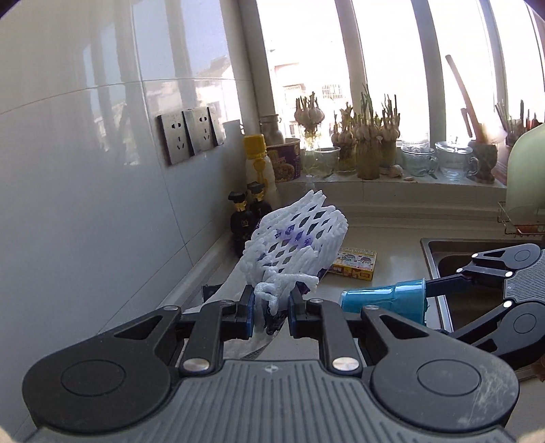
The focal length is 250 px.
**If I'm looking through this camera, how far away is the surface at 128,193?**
about 10.7 inches

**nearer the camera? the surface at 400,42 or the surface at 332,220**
the surface at 332,220

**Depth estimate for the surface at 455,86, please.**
about 17.9 inches

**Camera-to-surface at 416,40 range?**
about 17.6 inches

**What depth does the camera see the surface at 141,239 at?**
about 11.7 inches

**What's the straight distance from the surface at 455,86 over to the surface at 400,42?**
about 7.7 inches

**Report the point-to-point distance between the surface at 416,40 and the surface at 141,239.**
about 31.3 inches

